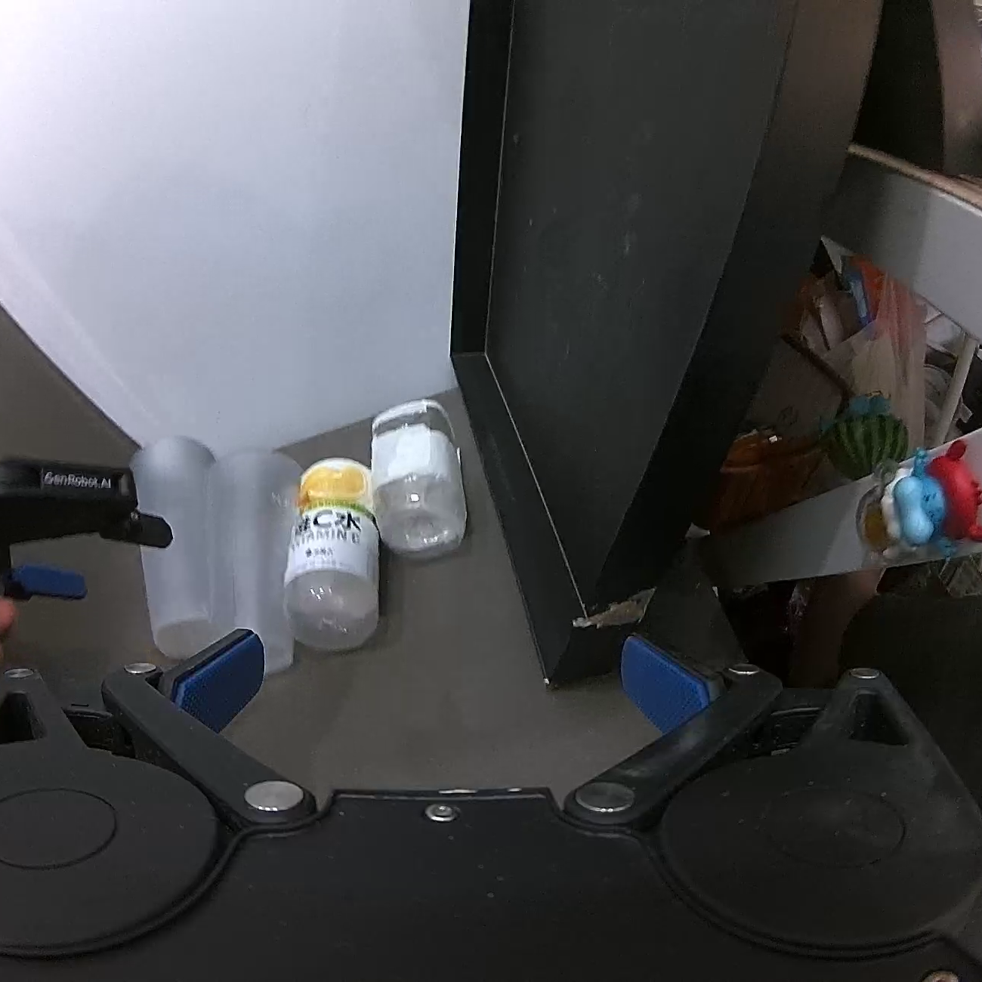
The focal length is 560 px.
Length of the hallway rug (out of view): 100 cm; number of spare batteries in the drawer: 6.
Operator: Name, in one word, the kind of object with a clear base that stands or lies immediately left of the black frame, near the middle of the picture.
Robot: Bottle
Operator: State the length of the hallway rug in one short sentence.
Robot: The hallway rug is 100 cm long.
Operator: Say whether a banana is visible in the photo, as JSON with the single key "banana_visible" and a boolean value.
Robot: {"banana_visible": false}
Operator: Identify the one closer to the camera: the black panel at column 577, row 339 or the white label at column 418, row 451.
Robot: black panel
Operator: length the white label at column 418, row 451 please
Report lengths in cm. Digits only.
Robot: 5.9
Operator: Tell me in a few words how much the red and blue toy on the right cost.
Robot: Can't tell from the photo.
